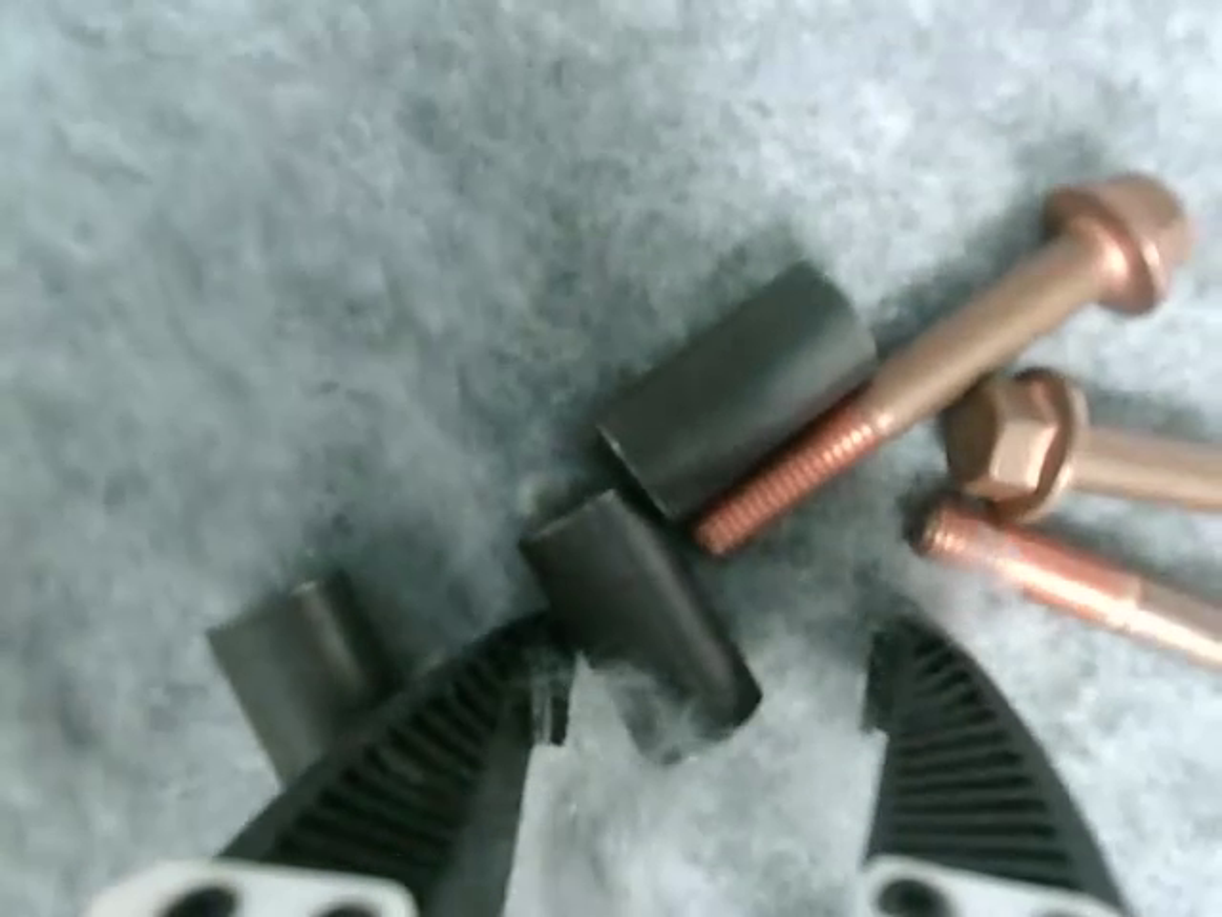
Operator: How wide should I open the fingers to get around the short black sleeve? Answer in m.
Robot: 0.017 m
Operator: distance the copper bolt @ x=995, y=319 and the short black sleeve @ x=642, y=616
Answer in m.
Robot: 0.064 m
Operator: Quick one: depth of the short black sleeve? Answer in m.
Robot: 0.118 m
